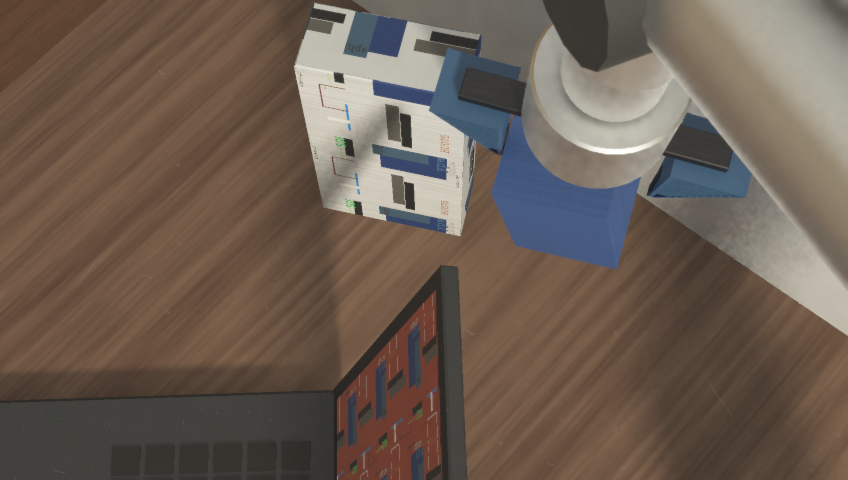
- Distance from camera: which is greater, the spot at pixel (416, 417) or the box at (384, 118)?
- The box at (384, 118), it's more distant.
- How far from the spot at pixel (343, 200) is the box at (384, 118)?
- Close to 4.7 inches.
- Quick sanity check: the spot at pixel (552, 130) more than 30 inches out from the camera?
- no
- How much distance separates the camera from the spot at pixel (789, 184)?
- Estimated at 12.2 inches.
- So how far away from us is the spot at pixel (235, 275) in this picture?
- The spot at pixel (235, 275) sits about 30.3 inches away.
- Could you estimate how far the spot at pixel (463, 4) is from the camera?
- Close to 29.4 inches.
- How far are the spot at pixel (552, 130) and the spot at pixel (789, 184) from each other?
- Roughly 7.4 inches.
